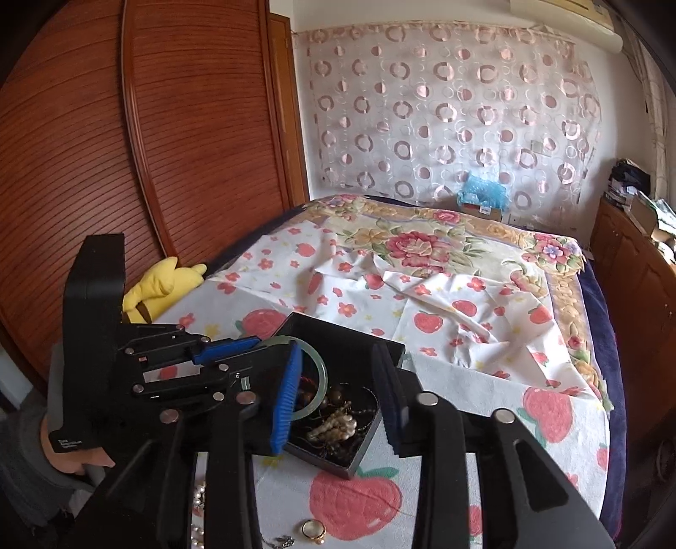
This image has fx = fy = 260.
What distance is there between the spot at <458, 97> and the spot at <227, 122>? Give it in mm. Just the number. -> 1487
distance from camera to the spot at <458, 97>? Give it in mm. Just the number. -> 1297
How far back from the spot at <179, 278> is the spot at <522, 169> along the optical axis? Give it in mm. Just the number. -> 738
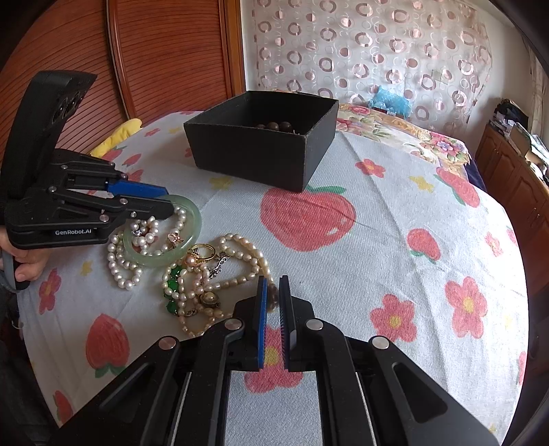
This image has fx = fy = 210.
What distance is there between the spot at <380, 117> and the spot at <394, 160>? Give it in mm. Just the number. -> 1095
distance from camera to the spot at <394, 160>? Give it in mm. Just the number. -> 223
